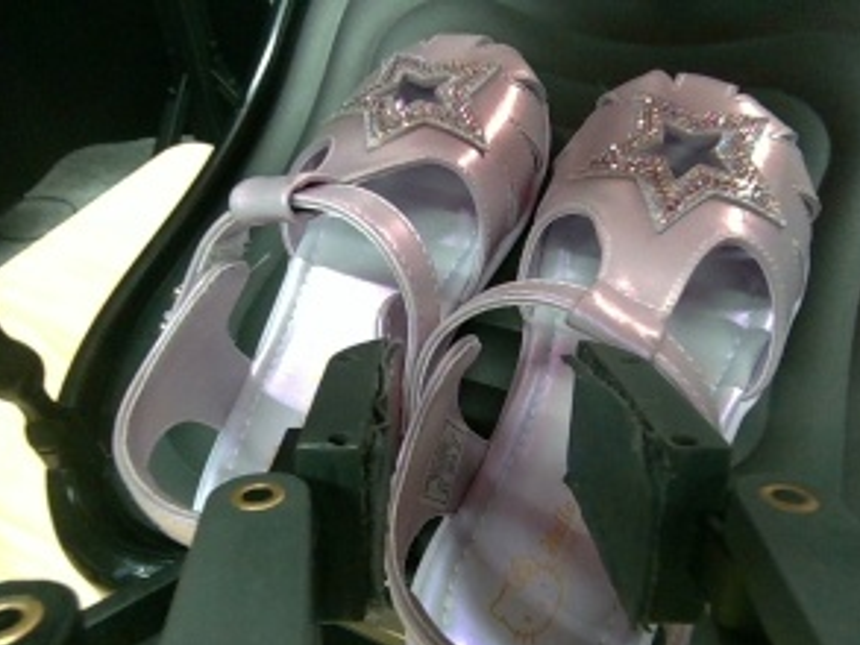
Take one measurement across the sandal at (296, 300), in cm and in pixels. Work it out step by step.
True size ~ 15.7 cm
Opposite edges: (116, 452), (542, 93)
Size in the image = sqrt((542 - 116)**2 + (452 - 93)**2) = 557 px
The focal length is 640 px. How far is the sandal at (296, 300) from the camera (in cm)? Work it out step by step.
Depth = focal length * true size / size in the image = 640 * 15.7 / 557 = 18.0 cm
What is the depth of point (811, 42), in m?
0.197
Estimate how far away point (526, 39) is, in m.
0.226
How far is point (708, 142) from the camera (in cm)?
16.1
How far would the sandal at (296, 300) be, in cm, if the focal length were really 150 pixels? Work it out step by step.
Depth = focal length * true size / size in the image = 150 * 15.7 / 557 = 4.2 cm
